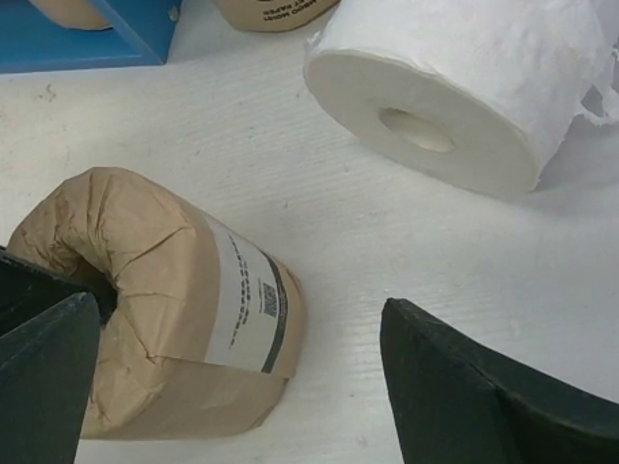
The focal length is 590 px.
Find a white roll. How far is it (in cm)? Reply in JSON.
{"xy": [463, 53], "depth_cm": 20.4}
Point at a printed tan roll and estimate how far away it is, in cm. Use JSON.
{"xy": [204, 331], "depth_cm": 21.7}
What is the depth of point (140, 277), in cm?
21.5
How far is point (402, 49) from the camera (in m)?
0.209
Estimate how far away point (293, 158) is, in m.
0.340
